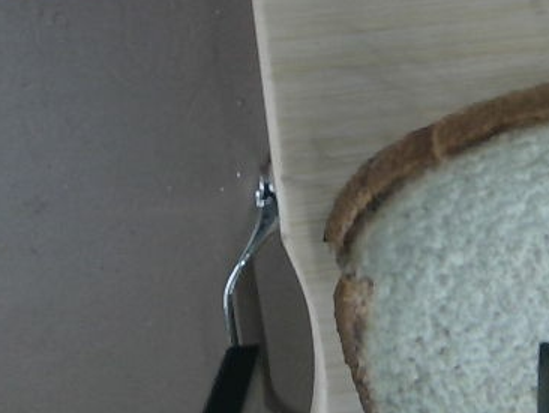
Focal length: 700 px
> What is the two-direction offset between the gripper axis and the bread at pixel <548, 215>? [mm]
36 to the right / 36 up
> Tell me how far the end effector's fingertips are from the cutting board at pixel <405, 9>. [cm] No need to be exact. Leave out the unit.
8
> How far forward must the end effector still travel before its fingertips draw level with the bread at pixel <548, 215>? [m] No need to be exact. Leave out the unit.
0.01
